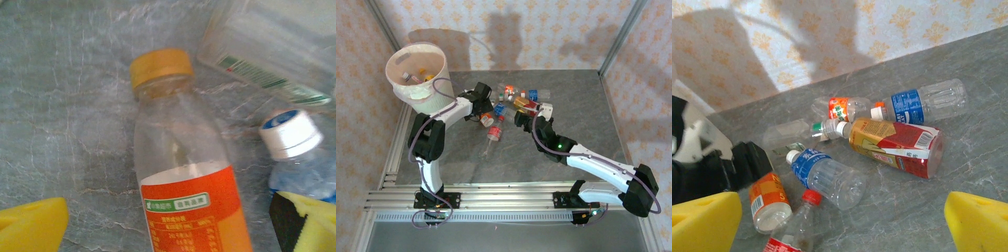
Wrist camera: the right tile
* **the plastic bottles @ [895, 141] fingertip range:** 22.2 centimeters
